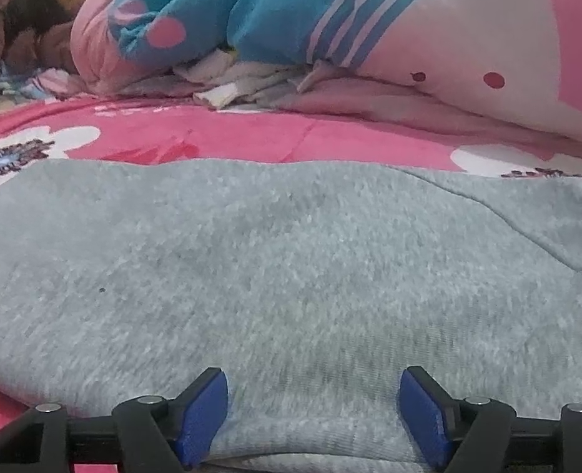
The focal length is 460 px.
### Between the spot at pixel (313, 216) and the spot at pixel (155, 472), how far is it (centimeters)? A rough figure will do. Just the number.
19

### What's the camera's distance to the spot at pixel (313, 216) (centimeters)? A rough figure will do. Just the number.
25

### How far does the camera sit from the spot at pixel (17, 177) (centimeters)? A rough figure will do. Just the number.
34

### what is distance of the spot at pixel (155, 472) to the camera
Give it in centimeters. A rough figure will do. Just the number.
7

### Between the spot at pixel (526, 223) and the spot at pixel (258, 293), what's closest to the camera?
spot at pixel (258, 293)

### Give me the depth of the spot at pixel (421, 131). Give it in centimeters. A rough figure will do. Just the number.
50

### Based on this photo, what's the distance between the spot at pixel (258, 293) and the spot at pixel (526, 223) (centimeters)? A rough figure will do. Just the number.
15

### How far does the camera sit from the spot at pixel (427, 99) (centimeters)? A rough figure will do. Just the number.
51

